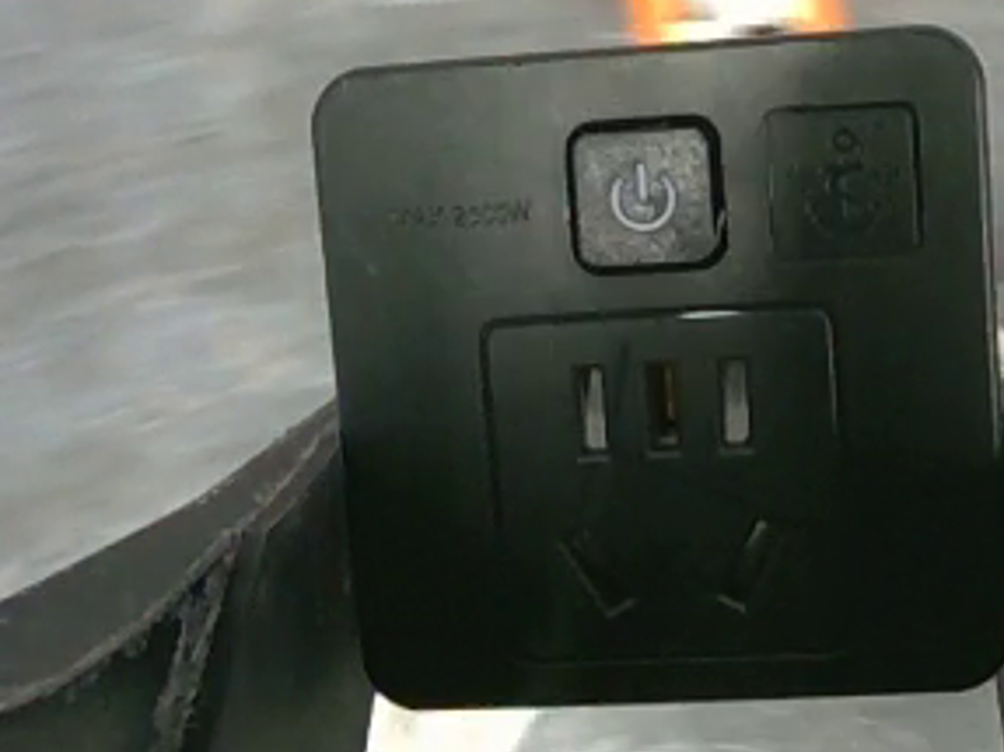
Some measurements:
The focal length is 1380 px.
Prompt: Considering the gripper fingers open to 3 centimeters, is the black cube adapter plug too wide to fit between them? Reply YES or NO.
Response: YES

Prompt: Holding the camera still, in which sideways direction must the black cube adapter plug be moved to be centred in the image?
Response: left

